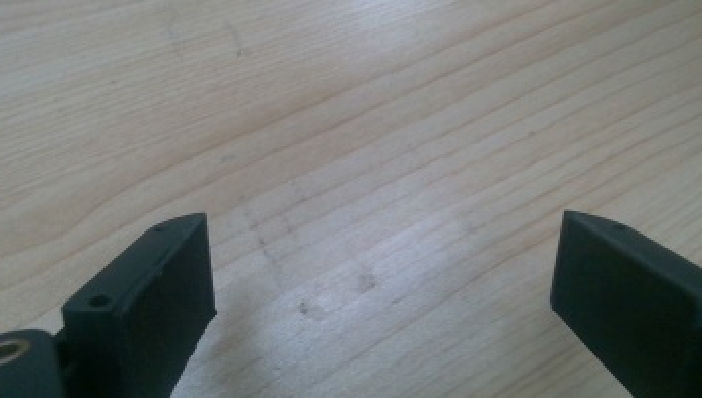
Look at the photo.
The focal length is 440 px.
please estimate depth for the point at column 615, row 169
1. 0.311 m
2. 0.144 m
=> 2
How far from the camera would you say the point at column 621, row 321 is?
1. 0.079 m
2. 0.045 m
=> 1
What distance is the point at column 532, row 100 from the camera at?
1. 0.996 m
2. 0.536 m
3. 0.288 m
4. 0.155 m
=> 4
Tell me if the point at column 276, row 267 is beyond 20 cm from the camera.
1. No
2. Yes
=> 1
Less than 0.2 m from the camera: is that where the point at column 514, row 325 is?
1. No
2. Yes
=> 2
